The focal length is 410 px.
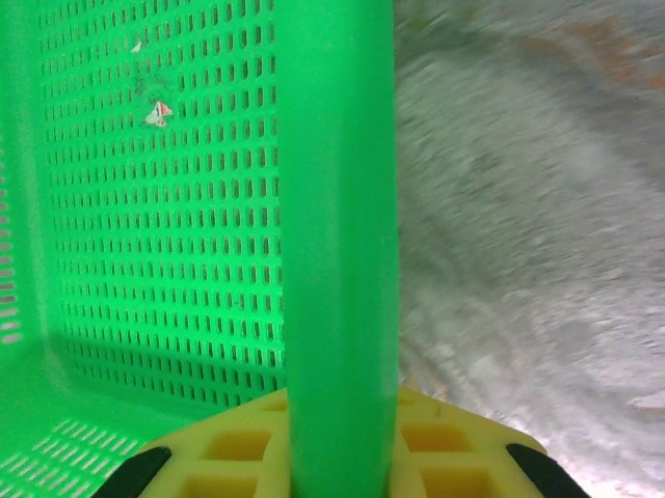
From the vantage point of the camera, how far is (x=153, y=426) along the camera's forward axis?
0.180m

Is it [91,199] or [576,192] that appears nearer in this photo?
[576,192]

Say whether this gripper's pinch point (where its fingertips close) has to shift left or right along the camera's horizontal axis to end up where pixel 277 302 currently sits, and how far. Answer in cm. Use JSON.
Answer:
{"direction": "left", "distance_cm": 2.2}

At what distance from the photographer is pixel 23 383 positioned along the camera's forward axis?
0.200 meters

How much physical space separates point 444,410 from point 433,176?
8.6 cm

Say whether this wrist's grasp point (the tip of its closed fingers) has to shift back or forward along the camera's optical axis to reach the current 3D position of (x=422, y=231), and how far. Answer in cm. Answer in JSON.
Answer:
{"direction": "forward", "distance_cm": 5.0}

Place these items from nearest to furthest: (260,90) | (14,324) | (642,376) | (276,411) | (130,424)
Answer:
(276,411) → (642,376) → (260,90) → (130,424) → (14,324)

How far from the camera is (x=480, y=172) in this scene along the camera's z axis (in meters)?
0.134

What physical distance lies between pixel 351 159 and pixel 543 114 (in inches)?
4.13

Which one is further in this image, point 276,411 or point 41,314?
point 41,314

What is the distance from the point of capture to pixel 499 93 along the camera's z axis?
5.09 inches

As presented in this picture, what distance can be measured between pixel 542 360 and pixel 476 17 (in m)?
0.114

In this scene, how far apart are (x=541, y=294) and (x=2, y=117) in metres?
0.258

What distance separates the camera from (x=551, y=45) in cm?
12.2

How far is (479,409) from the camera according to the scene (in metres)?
0.140

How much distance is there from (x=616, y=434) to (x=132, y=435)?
184 mm

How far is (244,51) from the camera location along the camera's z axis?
0.152 metres

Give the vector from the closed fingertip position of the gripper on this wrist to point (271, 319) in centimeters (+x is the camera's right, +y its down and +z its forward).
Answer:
(-2.5, -0.9, 6.0)

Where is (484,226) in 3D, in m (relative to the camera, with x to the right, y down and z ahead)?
(0.050, -0.008, 0.135)

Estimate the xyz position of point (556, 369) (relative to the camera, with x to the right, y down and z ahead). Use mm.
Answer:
(71, 39, 129)

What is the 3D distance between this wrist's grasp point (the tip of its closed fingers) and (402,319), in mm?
61

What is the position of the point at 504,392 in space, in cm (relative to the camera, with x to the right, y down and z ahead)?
(5.8, 4.9, 13.6)

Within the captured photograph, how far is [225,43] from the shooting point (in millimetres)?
155

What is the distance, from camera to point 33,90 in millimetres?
205

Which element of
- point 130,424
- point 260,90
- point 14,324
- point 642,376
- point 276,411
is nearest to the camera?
point 276,411
